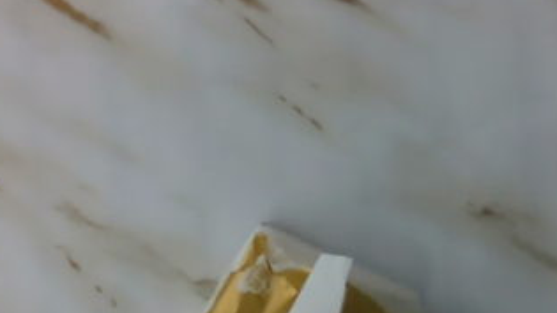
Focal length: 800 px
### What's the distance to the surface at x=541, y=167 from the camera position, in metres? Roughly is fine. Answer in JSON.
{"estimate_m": 0.38}

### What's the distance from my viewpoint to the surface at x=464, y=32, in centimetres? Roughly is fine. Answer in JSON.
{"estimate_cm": 39}

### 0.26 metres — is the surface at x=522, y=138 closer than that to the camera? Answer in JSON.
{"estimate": false}

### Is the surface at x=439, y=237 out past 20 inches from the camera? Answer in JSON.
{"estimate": false}

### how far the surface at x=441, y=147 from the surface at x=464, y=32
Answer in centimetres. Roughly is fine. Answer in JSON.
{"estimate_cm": 6}

